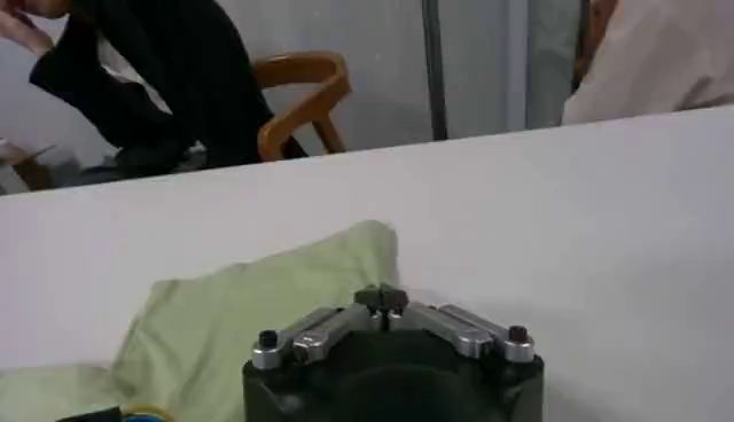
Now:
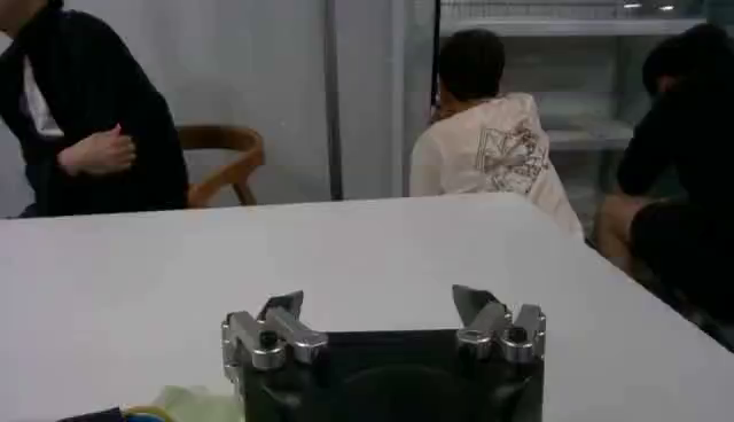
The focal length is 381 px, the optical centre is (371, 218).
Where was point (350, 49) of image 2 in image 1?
out of view
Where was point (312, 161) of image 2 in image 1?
[409, 88]
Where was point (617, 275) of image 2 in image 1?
out of view
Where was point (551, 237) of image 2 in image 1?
out of view
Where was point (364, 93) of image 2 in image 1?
out of view
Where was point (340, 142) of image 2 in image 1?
[442, 62]
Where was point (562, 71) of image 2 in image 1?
out of view
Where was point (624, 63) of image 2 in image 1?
out of view
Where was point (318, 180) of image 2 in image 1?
[416, 111]
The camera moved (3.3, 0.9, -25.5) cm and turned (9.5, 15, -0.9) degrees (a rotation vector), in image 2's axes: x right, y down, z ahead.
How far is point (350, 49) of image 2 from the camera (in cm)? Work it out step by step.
In image 1: out of view, so can't triangulate
Depth by eye ~ 171.7 cm
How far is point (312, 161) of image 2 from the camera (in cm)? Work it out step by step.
In image 1: (409, 88)
Lens distortion: small
Without the rotation = (409, 88) rotated by (-9.5, -15, 0.9) degrees = (310, 155)
Parallax in y = 155 - 161 = -6 px, too small to triangulate
Depth by eye ~ 190.3 cm
